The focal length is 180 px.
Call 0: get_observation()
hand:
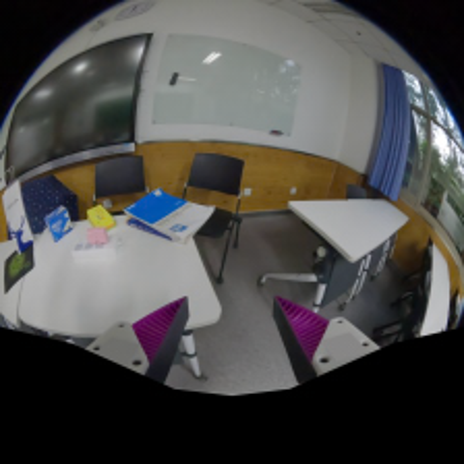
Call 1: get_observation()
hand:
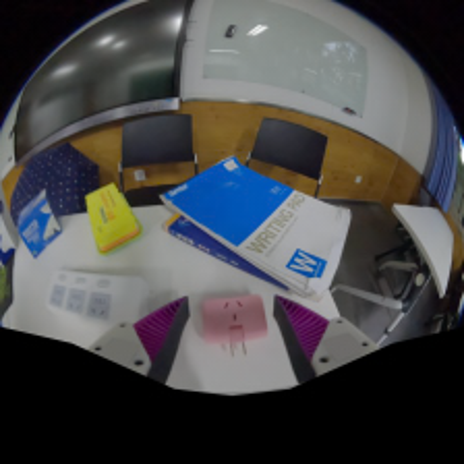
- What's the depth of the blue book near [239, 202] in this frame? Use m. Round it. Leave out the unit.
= 0.3
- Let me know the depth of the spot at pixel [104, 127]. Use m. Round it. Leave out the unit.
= 0.9
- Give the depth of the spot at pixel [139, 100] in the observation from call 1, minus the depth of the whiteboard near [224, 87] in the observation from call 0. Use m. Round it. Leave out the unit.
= -0.5
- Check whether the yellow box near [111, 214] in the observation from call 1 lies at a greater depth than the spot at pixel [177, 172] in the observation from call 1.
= No.
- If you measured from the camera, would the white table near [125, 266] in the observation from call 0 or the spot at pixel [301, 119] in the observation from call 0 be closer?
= white table near [125, 266] in the observation from call 0
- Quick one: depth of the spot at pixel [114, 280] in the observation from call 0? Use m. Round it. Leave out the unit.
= 0.4
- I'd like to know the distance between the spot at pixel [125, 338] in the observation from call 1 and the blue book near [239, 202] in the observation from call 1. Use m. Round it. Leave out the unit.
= 0.3
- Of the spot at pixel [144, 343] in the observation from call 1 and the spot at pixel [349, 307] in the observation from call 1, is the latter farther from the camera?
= Yes.
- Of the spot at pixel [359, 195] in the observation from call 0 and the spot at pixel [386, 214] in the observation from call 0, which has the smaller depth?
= spot at pixel [386, 214] in the observation from call 0
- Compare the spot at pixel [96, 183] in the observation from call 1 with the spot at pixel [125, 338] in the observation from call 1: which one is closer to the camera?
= spot at pixel [125, 338] in the observation from call 1
